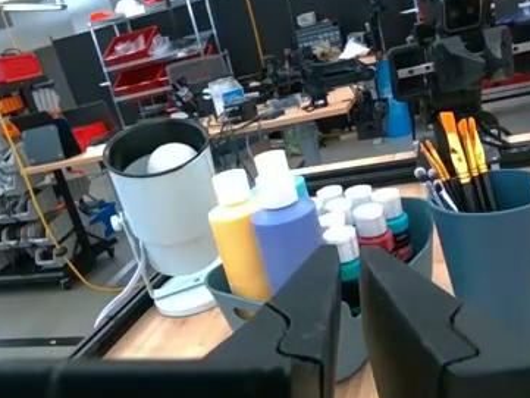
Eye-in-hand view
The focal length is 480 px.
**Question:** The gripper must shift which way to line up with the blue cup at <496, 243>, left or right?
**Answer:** right

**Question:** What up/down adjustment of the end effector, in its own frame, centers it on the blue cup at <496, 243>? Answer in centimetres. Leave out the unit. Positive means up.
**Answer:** -8.7

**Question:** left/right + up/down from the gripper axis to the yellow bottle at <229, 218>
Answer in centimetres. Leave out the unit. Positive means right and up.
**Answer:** (-7.1, -9.4)

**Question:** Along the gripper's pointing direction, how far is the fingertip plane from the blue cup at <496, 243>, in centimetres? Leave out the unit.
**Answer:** 18.8

